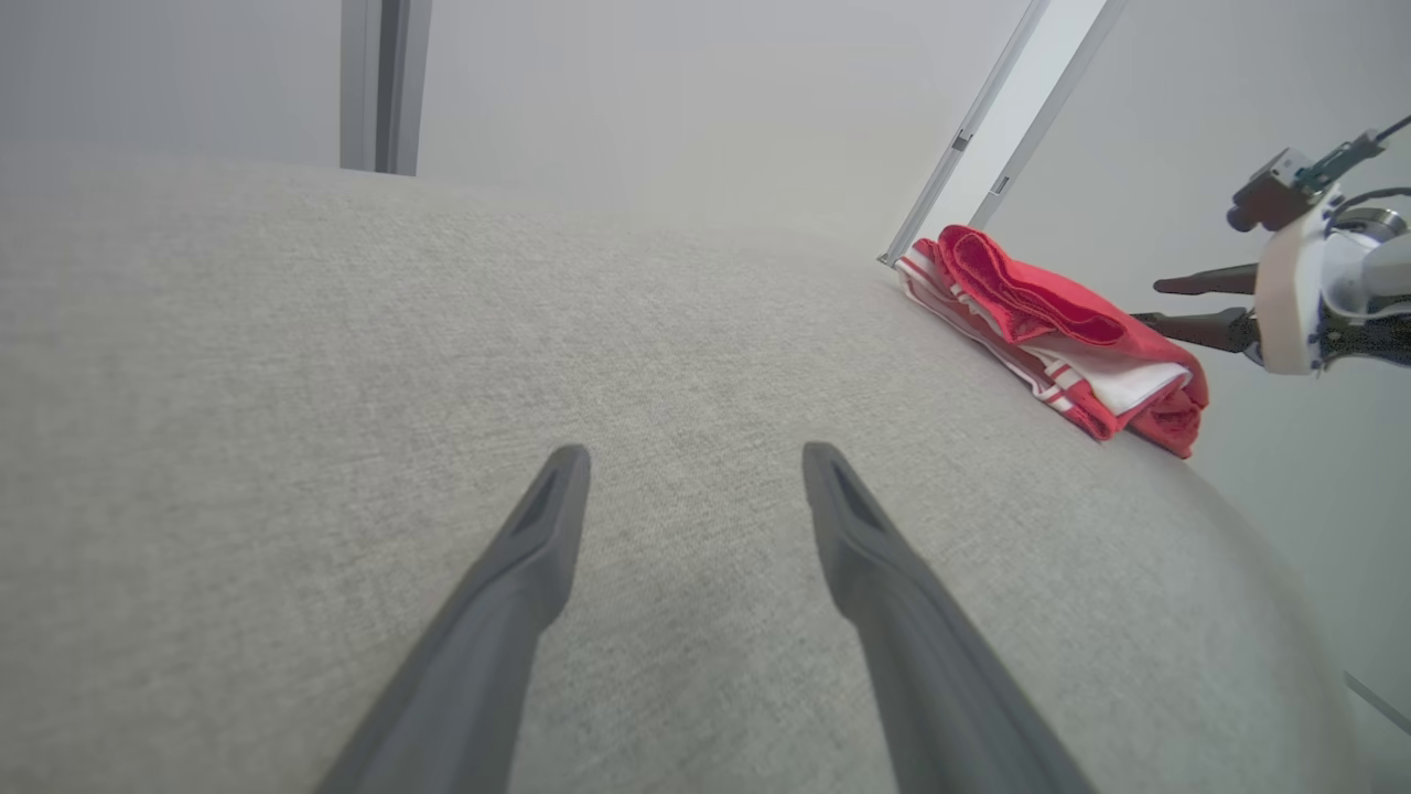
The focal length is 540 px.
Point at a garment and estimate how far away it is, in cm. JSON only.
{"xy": [1115, 376], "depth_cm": 29.2}
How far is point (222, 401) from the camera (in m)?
0.108
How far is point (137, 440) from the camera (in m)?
0.095
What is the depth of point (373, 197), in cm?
20.2
